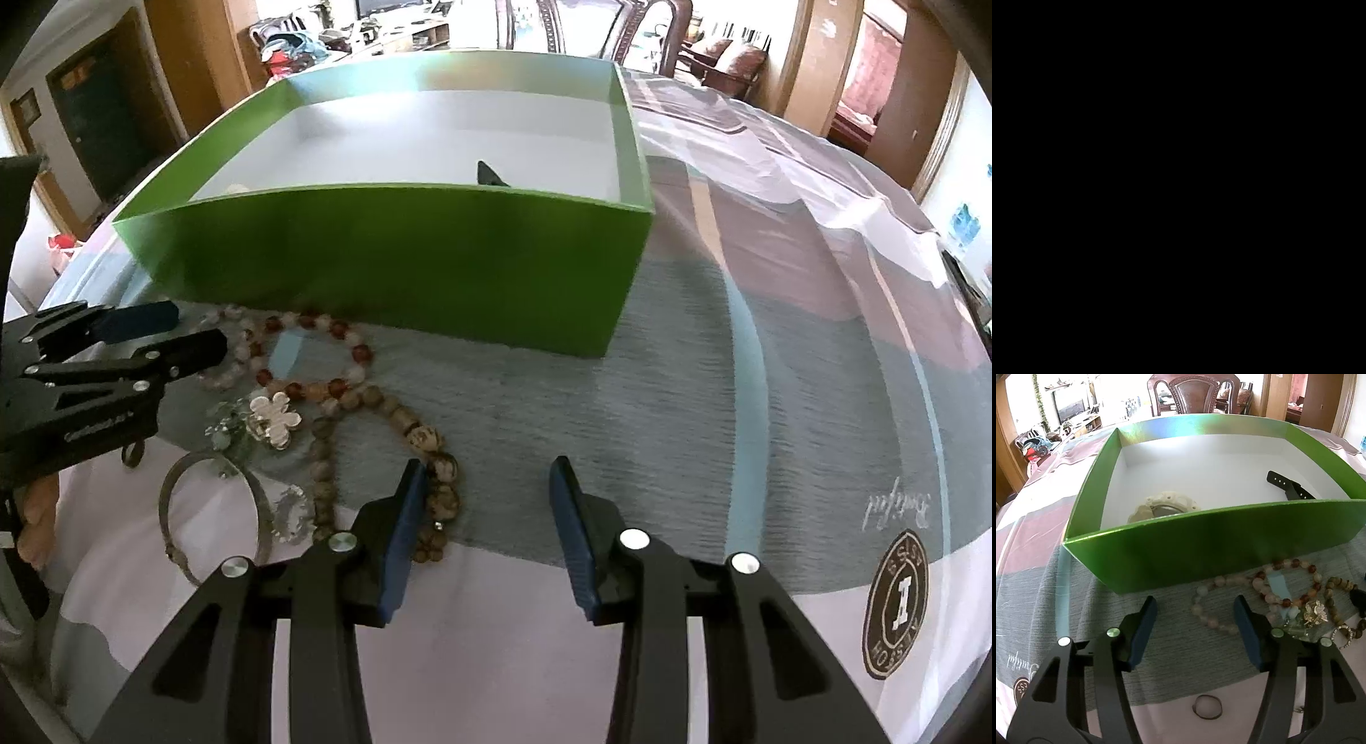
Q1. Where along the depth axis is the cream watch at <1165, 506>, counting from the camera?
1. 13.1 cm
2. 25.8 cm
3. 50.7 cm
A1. 1

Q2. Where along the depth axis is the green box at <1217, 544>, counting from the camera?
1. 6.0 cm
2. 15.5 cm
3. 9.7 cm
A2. 3

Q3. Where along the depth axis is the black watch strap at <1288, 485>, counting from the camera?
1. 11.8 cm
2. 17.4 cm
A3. 2

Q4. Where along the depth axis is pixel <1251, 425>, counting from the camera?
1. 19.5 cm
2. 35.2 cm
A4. 1

